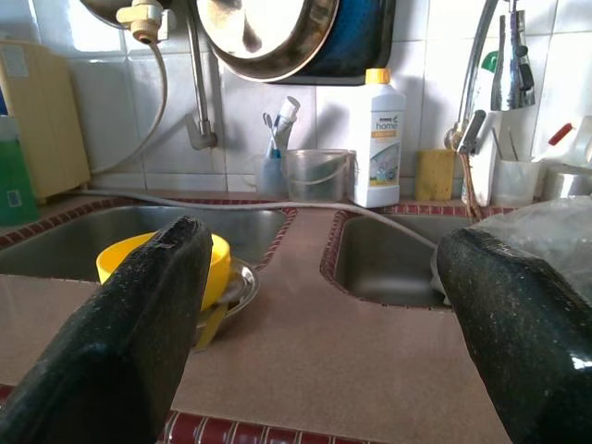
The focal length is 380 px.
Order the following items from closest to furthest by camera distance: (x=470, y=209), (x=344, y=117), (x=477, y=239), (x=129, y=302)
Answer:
(x=129, y=302)
(x=477, y=239)
(x=470, y=209)
(x=344, y=117)

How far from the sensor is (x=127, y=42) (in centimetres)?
72.9

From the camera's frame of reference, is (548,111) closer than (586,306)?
No

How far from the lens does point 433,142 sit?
0.680 meters

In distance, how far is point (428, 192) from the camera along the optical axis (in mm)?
674

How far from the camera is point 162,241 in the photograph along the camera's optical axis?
8.0 cm

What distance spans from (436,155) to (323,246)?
30.8 cm

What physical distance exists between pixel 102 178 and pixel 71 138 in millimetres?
109

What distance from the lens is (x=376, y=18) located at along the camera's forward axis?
1.950 feet

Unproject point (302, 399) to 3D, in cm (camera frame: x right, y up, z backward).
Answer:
(0.4, -11.9, -23.9)

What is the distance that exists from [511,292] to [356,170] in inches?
22.71

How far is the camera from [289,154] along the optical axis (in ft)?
2.070

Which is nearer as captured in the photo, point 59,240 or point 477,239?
point 477,239

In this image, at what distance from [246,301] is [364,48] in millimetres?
477

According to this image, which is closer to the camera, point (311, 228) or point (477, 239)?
point (477, 239)

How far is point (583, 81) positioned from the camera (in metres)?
0.611

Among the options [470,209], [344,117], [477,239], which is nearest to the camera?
[477,239]

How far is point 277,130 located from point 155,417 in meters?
0.607

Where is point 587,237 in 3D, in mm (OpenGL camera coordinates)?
(362, -28, -460)

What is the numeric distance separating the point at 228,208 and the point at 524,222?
18.93 inches

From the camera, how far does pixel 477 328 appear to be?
0.081m

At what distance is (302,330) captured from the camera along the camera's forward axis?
308 mm

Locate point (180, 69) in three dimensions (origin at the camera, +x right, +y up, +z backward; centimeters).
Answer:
(-22.3, 28.1, -72.1)
